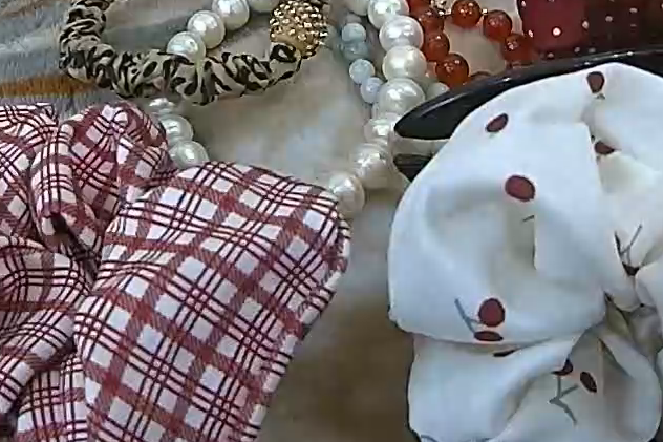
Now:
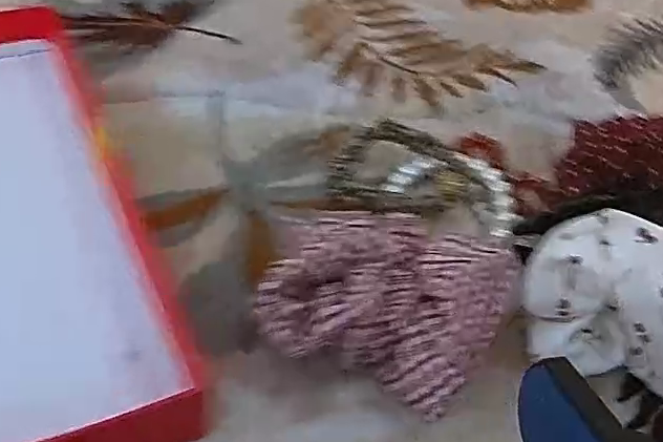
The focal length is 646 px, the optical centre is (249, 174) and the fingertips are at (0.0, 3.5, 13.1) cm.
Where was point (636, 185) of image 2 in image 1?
out of view
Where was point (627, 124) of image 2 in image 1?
out of view
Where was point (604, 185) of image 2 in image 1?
[617, 26]
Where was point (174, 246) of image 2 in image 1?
out of view
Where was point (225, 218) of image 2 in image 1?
out of view
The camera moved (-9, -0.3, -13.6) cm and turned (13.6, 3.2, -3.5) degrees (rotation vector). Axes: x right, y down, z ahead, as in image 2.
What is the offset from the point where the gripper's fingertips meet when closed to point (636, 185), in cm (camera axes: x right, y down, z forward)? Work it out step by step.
Match in image 1: out of view, so can't triangulate
Estimated depth ≈ 25.9 cm
Right of the camera ≈ 17.8 cm
Down from the camera ≈ 0.5 cm
From the fingertips = (right, down, depth) − fingertips = (17.8, 0.5, 25.9) − (0.0, 3.5, 13.1) = (17.8, -3.0, 12.8) cm
Between the fingers? no
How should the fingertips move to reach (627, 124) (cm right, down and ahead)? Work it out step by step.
Match in image 1: out of view, so can't triangulate
Estimated depth ≈ 27.2 cm
Right of the camera ≈ 18.2 cm
Down from the camera ≈ -2.4 cm
From the fingertips = (right, down, depth) − fingertips = (18.2, -2.4, 27.2) − (0.0, 3.5, 13.1) = (18.2, -5.9, 14.1) cm
Between the fingers? no
